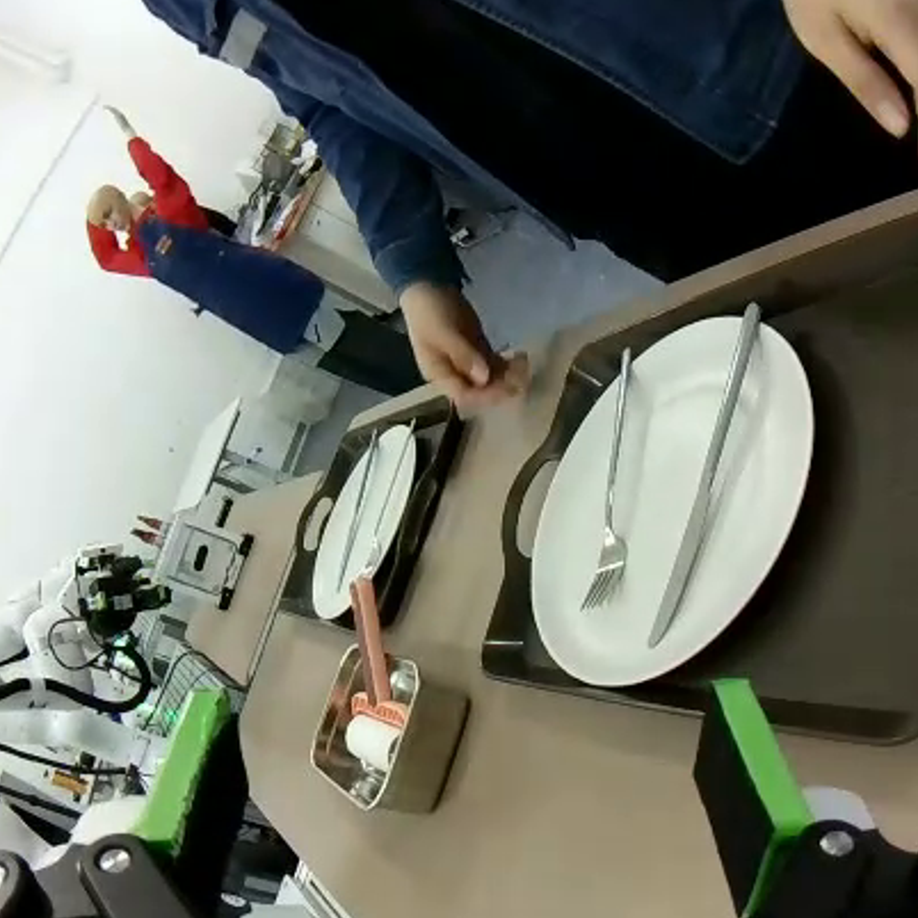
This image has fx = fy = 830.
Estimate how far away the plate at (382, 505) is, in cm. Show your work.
Physical size ≈ 26.0 cm
Edge pixels: (317, 613), (410, 427)
Size in pixels = √((410 - 317)² + (613 - 427)²) = 208 px
Distance from the camera = focal length × physical size / size in pixels = 830 × 26.0 / 208 = 103.8 cm
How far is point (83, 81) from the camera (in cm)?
453.2
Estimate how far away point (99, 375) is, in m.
4.756
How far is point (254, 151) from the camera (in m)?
4.984
